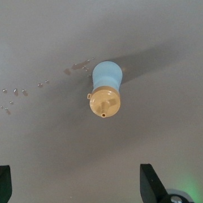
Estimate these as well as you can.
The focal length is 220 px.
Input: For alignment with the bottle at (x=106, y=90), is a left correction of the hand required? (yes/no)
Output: no
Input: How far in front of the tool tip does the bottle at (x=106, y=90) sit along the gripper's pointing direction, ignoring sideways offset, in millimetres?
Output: 213 millimetres
